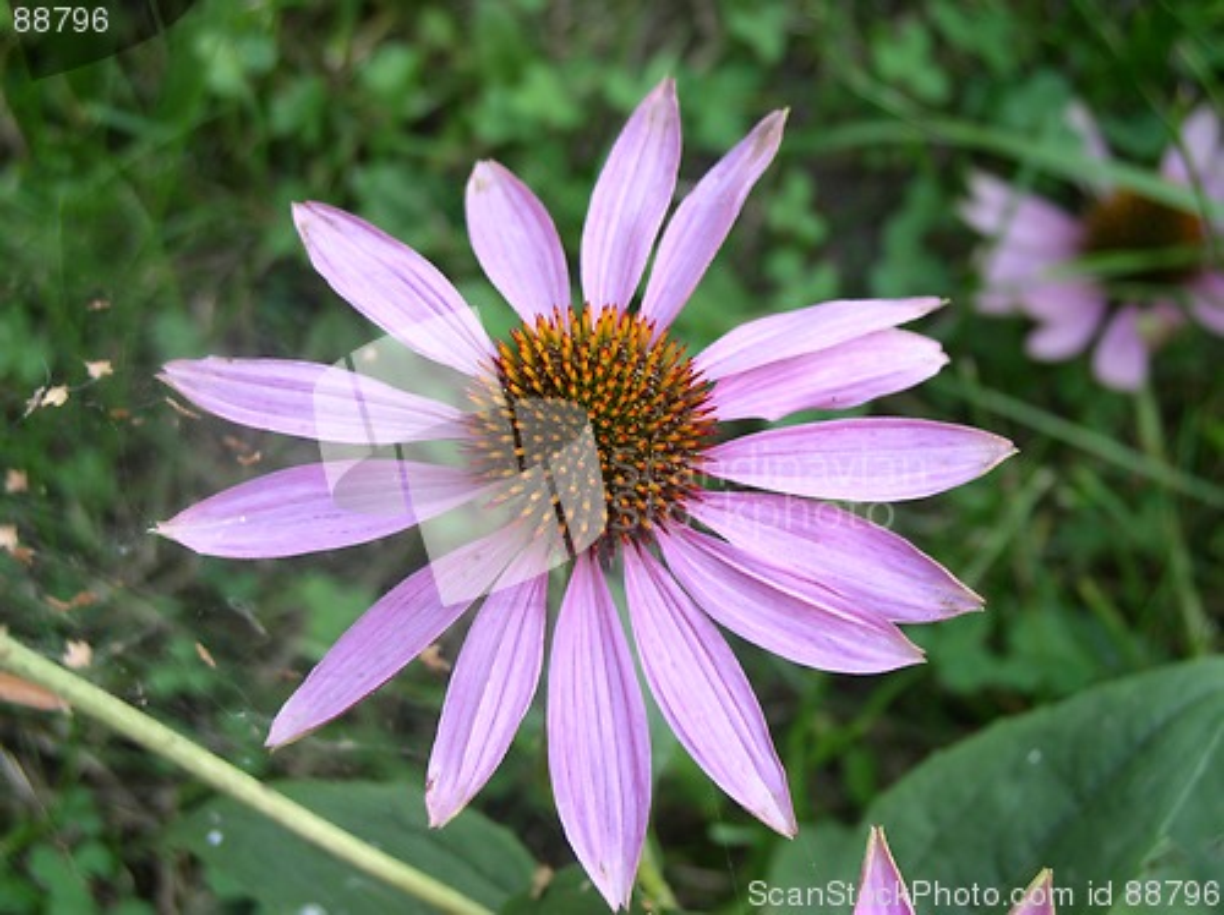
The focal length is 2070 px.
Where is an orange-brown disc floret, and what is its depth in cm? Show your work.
Position in the image: (603, 407)
Opposite edges: (498, 346), (686, 500)
Size in the image = sqrt((686 - 498)^2 + (500 - 346)^2) = 243 px
True size: about 3.2 cm
Depth = focal length * true size / size in the image = 2070 * 3.2 / 243 = 27.3 cm
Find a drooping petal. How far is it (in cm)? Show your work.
Position in the image: (319, 507)
Opposite edges: (157, 532), (473, 483)
Size in the image = sqrt((473 - 157)^2 + (532 - 483)^2) = 320 px
True size: about 4.0 cm
Depth = focal length * true size / size in the image = 2070 * 4.0 / 320 = 25.9 cm
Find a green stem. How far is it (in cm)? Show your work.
Position in the image: (1173, 532)
Opposite edges: (1141, 390), (1203, 654)
Size in the image = sqrt((1203 - 1141)^2 + (654 - 390)^2) = 271 px
True size: about 4.8 cm
Depth = focal length * true size / size in the image = 2070 * 4.8 / 271 = 36.7 cm
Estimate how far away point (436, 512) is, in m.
0.264
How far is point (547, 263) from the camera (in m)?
0.281
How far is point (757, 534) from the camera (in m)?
0.266
